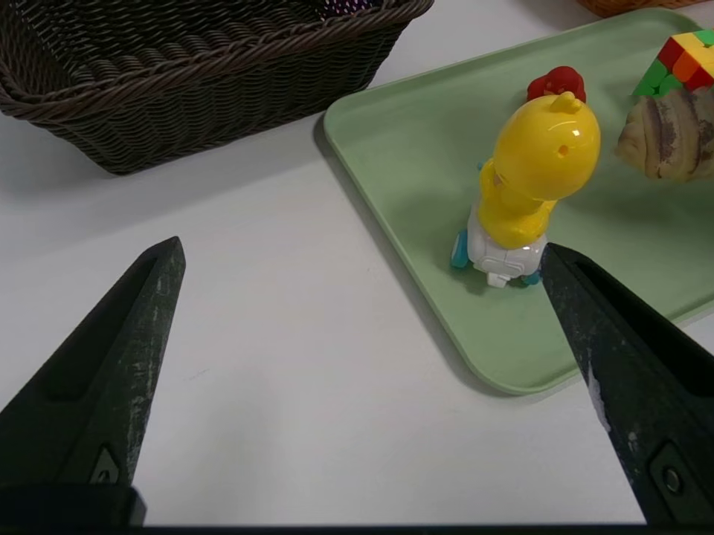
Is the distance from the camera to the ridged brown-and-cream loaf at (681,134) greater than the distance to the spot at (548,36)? nope
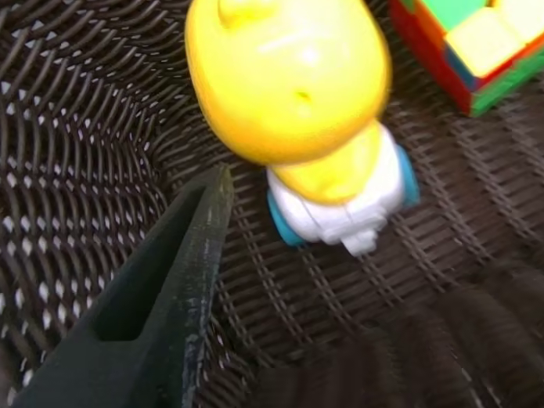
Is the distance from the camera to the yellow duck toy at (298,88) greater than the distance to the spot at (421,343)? nope
